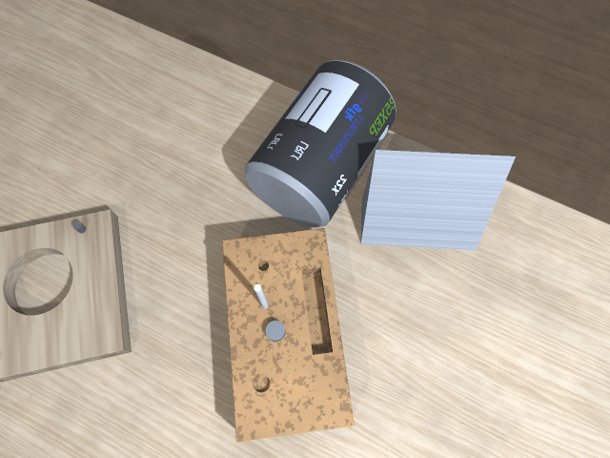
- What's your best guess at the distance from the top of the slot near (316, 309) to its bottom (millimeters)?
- 14 millimetres
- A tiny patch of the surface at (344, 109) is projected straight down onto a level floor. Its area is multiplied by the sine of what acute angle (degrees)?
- 76°
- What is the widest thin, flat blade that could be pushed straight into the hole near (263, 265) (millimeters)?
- 8 millimetres
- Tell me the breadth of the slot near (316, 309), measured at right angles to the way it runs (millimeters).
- 13 millimetres
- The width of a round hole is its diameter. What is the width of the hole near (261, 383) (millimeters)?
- 11 millimetres
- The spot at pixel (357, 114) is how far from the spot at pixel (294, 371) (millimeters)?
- 181 millimetres
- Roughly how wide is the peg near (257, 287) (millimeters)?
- 4 millimetres
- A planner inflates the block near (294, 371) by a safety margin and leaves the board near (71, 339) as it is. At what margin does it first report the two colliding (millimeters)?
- 78 millimetres
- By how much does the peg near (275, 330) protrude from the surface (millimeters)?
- 7 millimetres
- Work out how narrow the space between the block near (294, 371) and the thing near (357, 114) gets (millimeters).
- 5 millimetres
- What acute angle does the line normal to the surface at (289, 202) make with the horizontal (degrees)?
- 0°
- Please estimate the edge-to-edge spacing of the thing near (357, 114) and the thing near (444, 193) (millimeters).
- 8 millimetres
